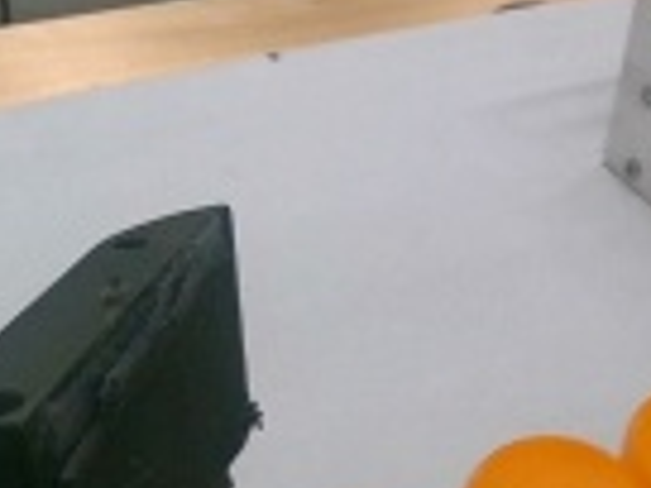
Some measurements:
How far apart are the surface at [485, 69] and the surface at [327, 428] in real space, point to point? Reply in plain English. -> About 20.7 centimetres.
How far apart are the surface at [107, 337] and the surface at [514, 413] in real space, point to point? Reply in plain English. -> About 21.7 centimetres.
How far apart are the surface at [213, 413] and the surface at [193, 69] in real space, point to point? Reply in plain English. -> About 34.5 centimetres.
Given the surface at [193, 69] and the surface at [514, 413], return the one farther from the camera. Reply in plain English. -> The surface at [193, 69] is further away.
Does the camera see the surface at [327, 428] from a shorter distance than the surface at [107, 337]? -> no
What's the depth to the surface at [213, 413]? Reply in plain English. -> About 9.2 centimetres from the camera.
